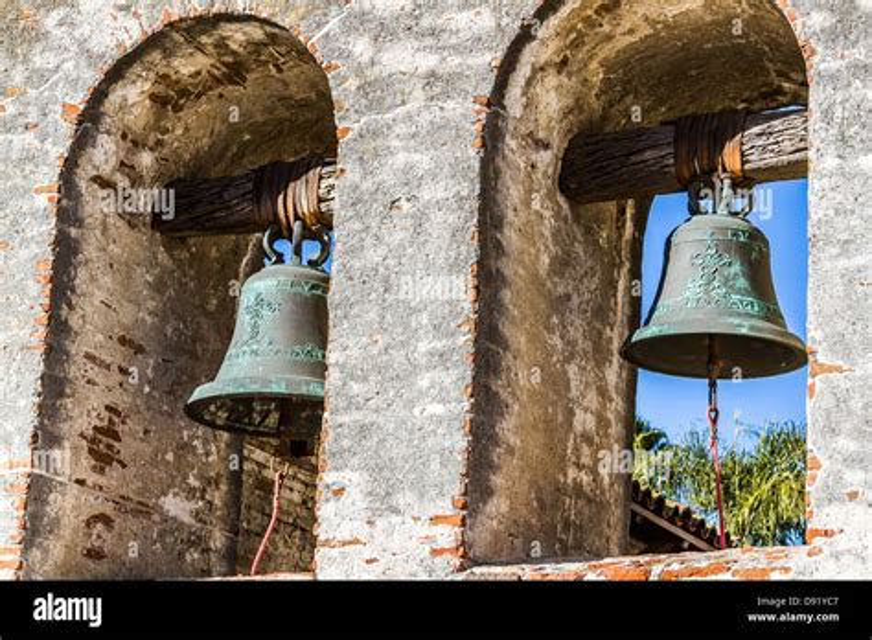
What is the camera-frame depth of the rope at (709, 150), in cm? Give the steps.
Opposite edges: (686, 116), (686, 188)
Actual size across the view: about 21.8 cm
Size in the image = 188 - 116 = 72 px
Focal length: about 2030 px
Distance = focal length * actual size / size in the image = 2030 * 21.8 / 72 = 614.6 cm
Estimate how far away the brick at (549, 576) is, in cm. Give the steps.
Opposite edges: (523, 576), (585, 576)
Actual size across the view: about 16.3 cm
Size in the image = 585 - 523 = 62 px
Distance = focal length * actual size / size in the image = 2030 * 16.3 / 62 = 533.7 cm
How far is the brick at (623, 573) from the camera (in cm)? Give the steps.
Opposite edges: (603, 572), (649, 573)
Actual size across the view: about 12.2 cm
Size in the image = sqrt((649 - 603)^2 + (573 - 572)^2) = 46 px
Distance = focal length * actual size / size in the image = 2030 * 12.2 / 46 = 538.4 cm
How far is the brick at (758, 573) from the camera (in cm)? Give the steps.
Opposite edges: (733, 574), (790, 572)
Actual size across the view: about 14.3 cm
Size in the image = sqrt((790 - 733)^2 + (574 - 572)^2) = 57 px
Distance = focal length * actual size / size in the image = 2030 * 14.3 / 57 = 509.3 cm
